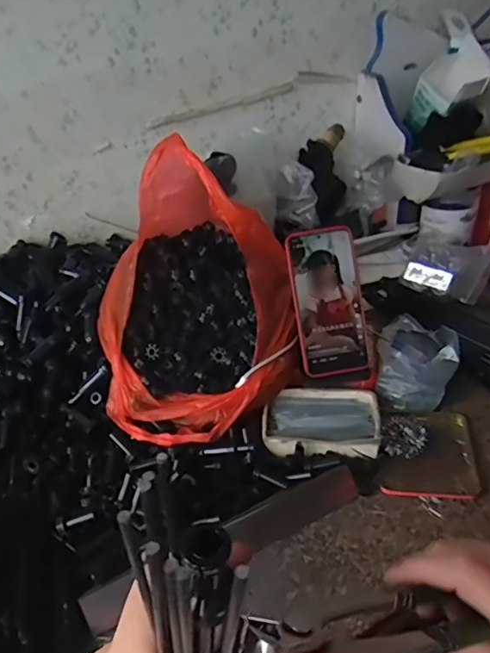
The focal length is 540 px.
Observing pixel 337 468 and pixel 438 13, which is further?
pixel 438 13

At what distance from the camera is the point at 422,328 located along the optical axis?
68.6 centimetres

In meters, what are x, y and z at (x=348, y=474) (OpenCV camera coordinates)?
(0.109, 0.157, 0.549)

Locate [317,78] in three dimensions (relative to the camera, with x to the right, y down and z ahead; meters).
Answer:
(0.120, -0.401, 0.935)

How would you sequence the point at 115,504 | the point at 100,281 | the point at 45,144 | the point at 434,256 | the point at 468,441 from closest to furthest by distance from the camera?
the point at 115,504
the point at 468,441
the point at 100,281
the point at 45,144
the point at 434,256

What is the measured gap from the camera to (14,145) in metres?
0.748

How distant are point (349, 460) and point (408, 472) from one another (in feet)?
0.211

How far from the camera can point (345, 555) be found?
1.606ft

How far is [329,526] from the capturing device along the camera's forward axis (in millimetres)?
515

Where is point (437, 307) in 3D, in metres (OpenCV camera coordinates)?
(0.283, -0.025, 0.791)

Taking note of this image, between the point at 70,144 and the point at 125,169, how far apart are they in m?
0.085

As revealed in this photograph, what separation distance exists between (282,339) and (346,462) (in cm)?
15.5

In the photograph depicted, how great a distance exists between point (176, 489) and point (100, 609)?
0.432ft

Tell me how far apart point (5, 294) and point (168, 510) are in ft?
1.244

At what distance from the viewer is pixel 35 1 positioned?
27.16 inches

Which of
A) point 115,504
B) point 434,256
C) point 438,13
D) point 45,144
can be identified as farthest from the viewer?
point 438,13

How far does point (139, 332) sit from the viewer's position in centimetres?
60.8

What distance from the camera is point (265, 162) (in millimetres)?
817

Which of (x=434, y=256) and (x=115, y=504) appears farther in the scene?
(x=434, y=256)

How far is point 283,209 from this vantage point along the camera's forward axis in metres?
0.890

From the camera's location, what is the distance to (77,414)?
1.918 feet

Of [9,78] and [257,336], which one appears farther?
[9,78]

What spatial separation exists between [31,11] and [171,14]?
184 mm
